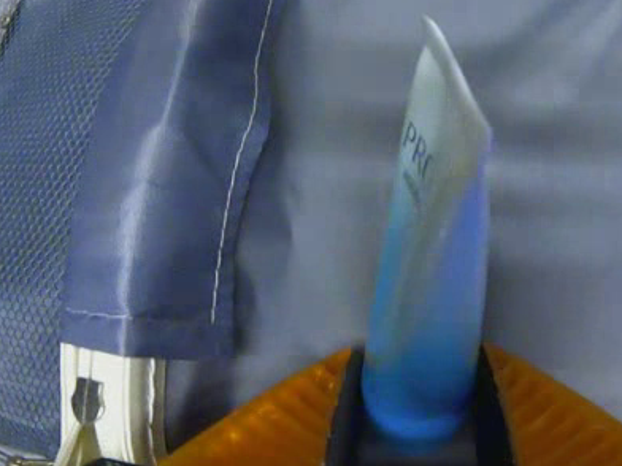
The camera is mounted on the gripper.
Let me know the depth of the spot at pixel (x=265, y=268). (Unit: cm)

16.3

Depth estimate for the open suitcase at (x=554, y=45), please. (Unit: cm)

17.2

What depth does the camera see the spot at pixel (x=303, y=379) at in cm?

13.7

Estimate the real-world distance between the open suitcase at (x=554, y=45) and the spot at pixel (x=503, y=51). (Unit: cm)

2.3

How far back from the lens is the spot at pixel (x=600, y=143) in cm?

16.2

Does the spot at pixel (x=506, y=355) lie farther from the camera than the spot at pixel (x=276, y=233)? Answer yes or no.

no

